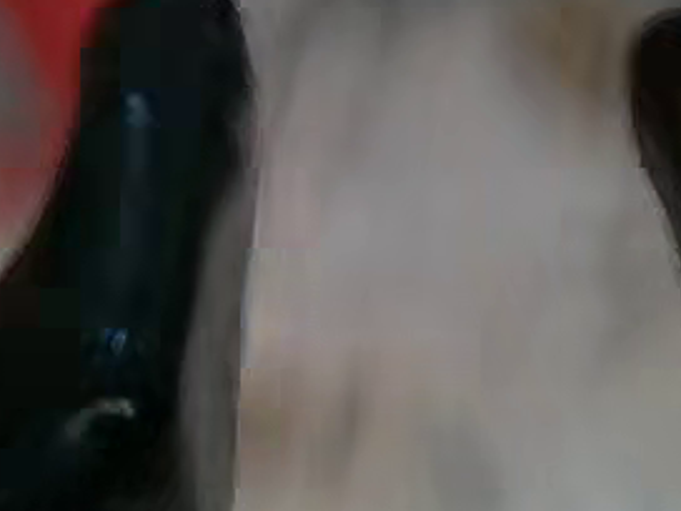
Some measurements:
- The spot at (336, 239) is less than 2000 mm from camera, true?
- Yes.
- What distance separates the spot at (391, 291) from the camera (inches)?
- That's 31.7 in.
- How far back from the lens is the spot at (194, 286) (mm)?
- It's about 65 mm away.
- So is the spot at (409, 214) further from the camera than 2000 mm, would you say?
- No.
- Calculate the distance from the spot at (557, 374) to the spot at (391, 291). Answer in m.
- 0.139 m or so.
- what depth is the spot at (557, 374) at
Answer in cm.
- Depth: 78.7 cm.
